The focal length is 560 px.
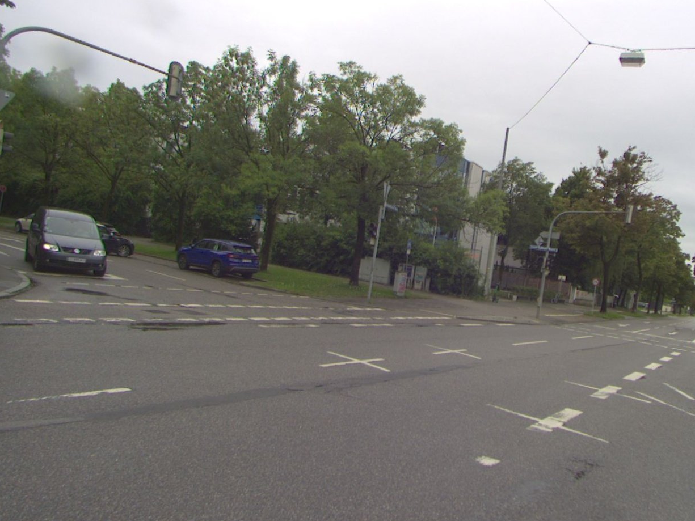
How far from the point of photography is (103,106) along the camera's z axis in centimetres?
3896

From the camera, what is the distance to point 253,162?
25.6m

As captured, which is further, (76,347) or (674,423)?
(76,347)

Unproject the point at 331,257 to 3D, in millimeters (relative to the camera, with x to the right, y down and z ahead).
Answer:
(-1084, -223, 40926)

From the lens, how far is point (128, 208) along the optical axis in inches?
2256

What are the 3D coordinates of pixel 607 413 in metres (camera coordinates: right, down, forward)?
(3.54, 2.00, 7.15)

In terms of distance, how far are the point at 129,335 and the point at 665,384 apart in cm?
984

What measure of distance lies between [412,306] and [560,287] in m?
37.0

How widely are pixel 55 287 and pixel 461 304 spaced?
20.9m

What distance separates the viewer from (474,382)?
8.34 m

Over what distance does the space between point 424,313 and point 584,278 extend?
49.7 meters

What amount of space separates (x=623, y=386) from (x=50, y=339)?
913 cm

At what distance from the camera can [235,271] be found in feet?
85.4

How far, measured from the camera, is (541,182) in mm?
44897

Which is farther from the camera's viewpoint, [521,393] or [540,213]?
[540,213]

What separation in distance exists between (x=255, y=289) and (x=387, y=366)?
1431cm

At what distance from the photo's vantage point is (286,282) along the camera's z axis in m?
26.9

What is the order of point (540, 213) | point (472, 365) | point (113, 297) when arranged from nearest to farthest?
point (472, 365) → point (113, 297) → point (540, 213)

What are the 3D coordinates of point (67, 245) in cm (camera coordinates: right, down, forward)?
(-794, -40, 1744)

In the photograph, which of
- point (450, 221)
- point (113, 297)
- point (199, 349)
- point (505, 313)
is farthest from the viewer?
point (505, 313)

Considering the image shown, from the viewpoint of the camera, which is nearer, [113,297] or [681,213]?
[113,297]

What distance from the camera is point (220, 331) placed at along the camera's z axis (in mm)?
10447

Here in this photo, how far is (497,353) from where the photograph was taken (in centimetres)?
1220
